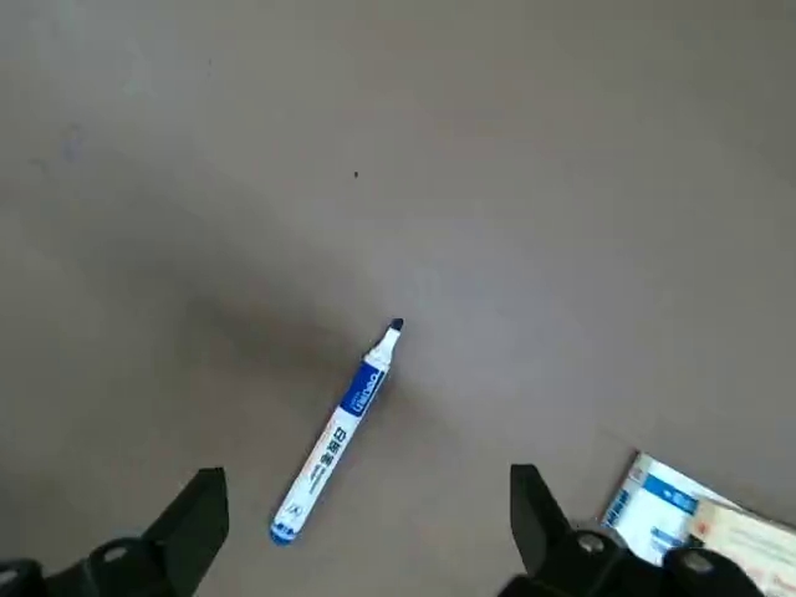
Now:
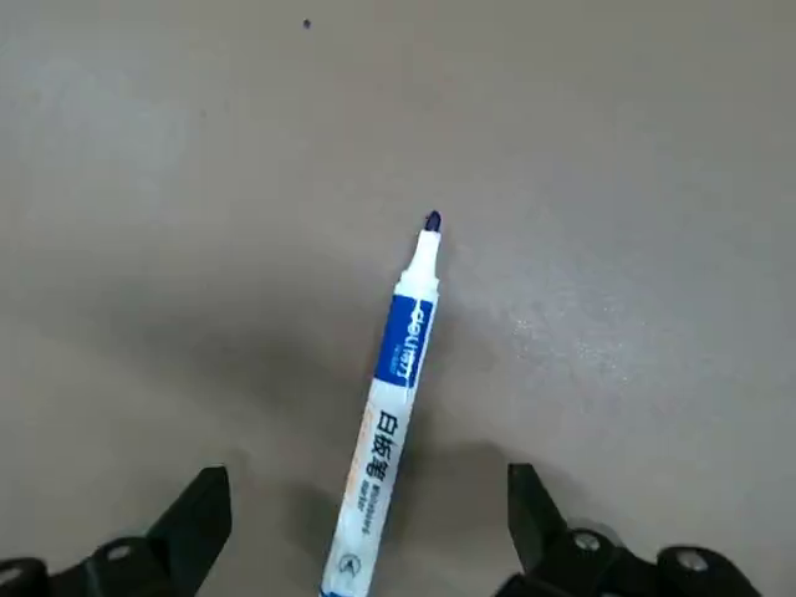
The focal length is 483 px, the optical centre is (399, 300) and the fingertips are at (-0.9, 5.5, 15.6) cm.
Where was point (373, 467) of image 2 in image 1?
[325, 457]
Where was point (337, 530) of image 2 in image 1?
[292, 489]
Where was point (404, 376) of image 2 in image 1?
[357, 410]
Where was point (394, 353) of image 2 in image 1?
[354, 396]
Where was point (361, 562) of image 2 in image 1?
[303, 509]
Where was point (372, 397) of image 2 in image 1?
[334, 417]
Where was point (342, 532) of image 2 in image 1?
[296, 491]
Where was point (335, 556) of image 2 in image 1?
[287, 503]
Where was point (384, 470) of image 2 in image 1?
[331, 460]
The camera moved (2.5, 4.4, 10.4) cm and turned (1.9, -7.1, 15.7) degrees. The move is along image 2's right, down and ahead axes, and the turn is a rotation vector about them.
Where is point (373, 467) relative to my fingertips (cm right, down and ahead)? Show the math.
Match in image 1: (325, 457)
Lens distortion: small
Corrected for the turn = (325, 457) rotated by (-1.9, 7.1, -15.7) degrees = (432, 480)
Disparity in x = 432 − 373 = 59 px
Pixels from centre = 432 − 399 = 33 px
Depth = (focal length × move right − pixels from centre × move ahead) ÷ disparity = (483 × 2.5 − 33 × 10.4) ÷ 59 = (1207.5 − 343.2) ÷ 59 = 864.3 ÷ 59 = 14.6 cm
Right of the camera = (x − centre x) × depth ÷ focal length = (373 − 399) × 14.6 ÷ 483 = -0.8 cm
Down from the camera = (y − centre y) × depth ÷ focal length = (467 − 300) × 14.6 ÷ 483 = 5.0 cm
From the fingertips = (right, down, depth) − fingertips = (-0.8, 5.0, 14.6) − (-0.9, 5.5, 15.6) = (0.1, -0.5, -1.0) cm
Would closing now pinch that exact spot? yes
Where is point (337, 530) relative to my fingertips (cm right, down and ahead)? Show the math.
Match in image 1: (292, 489)
Lens distortion: small
Corrected for the turn = (292, 489) rotated by (-1.9, 7.1, -15.7) degrees = (409, 519)
Disparity in x = 409 − 337 = 72 px
Pixels from centre = 409 − 399 = 10 px
Depth = (focal length × move right − pixels from centre × move ahead) ÷ disparity = (483 × 2.5 − 10 × 10.4) ÷ 72 = (1207.5 − 104) ÷ 72 = 1103.5 ÷ 72 = 15.3 cm
Right of the camera = (x − centre x) × depth ÷ focal length = (337 − 399) × 15.3 ÷ 483 = -2.0 cm
Down from the camera = (y − centre y) × depth ÷ focal length = (530 − 300) × 15.3 ÷ 483 = 7.3 cm
From the fingertips = (right, down, depth) − fingertips = (-2.0, 7.3, 15.3) − (-0.9, 5.5, 15.6) = (-1.1, 1.8, -0.3) cm
Would closing now pinch that exact spot? no
